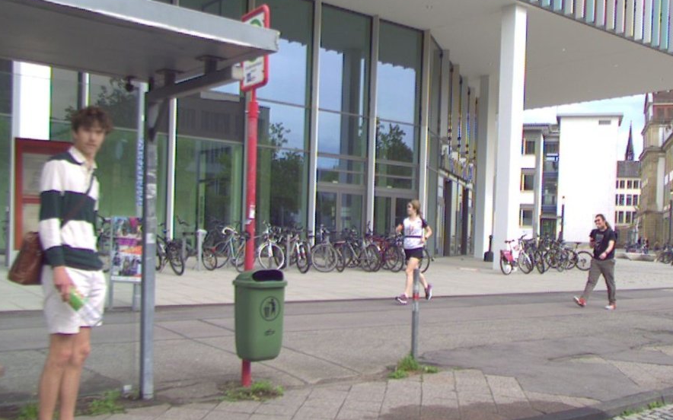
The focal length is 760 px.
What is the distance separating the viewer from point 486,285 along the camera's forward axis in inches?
662

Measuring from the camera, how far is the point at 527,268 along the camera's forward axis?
22.4 meters

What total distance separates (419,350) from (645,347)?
3.22 meters

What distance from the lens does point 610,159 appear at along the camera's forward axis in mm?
71049

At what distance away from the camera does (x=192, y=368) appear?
21.8 feet

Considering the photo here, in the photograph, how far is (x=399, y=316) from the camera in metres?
11.1

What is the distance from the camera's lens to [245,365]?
631 centimetres

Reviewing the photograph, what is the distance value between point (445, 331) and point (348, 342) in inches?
70.1

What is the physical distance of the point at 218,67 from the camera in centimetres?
482

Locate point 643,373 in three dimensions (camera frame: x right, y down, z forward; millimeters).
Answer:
(3203, 1641, 7732)

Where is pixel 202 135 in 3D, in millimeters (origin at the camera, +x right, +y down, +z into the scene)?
(-3766, -2020, 21497)

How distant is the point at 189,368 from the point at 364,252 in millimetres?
13375

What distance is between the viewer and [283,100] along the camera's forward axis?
2321 cm

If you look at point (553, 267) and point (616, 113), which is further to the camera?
point (616, 113)

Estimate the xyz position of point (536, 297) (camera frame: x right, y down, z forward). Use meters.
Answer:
(3.97, 1.66, 14.87)

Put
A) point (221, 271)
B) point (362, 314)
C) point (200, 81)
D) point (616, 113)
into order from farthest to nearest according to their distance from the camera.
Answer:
point (616, 113) > point (221, 271) > point (362, 314) > point (200, 81)

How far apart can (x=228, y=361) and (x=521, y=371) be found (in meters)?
2.90

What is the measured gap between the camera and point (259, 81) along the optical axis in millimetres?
6331

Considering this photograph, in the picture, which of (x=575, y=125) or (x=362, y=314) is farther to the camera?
(x=575, y=125)

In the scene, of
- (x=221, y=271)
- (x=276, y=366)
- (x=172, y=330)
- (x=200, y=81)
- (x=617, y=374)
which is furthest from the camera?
(x=221, y=271)

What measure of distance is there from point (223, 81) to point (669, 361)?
6.44m

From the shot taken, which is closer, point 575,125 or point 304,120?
point 304,120

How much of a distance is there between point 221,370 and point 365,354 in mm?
1751
